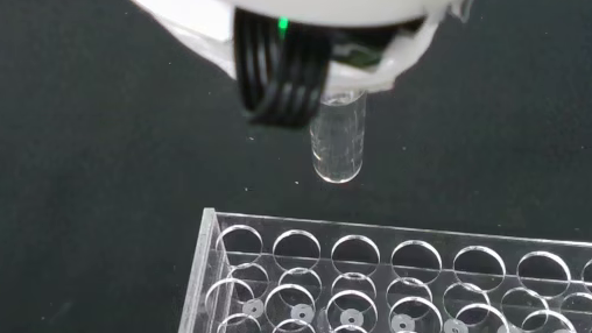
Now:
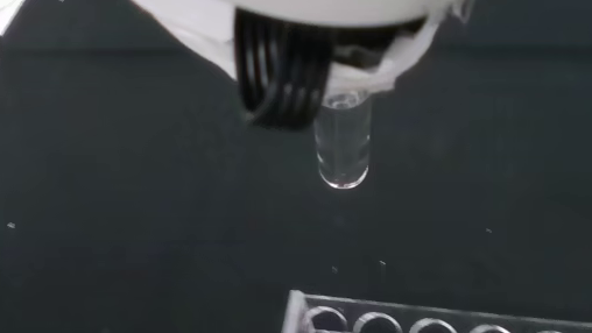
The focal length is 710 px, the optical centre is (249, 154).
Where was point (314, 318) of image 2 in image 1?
[227, 237]
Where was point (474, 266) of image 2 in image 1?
[397, 180]
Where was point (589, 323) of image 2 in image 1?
[514, 237]
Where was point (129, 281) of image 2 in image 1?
[21, 199]
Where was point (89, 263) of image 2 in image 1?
out of view
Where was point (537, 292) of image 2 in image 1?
[460, 207]
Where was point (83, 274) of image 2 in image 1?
out of view
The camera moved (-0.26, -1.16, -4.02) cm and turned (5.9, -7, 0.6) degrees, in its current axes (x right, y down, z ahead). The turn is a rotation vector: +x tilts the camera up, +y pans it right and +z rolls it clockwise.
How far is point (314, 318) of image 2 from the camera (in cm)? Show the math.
In image 1: (227, 237)
Lens distortion: small
Without the rotation = (227, 237) rotated by (-5.9, 7, -0.6) degrees = (316, 313)
Parallax in y = 313 - 318 = -5 px, too small to triangulate
Depth ~ 39.7 cm
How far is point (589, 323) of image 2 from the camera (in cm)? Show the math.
In image 1: (514, 237)
Lens distortion: small
Without the rotation = (514, 237) rotated by (-5.9, 7, -0.6) degrees = (625, 316)
Parallax in x = 625 - 589 = 36 px
Pixels from centre = 625 - 249 = 376 px
Depth = (focal length * move right - pixels from centre * move ahead) / parallax = (710 * (-0.26) - 376 * (-4.02)) / 36 = (-184.6 - (-1511.52)) / 36 = 1326.92 / 36 = 36.9 cm
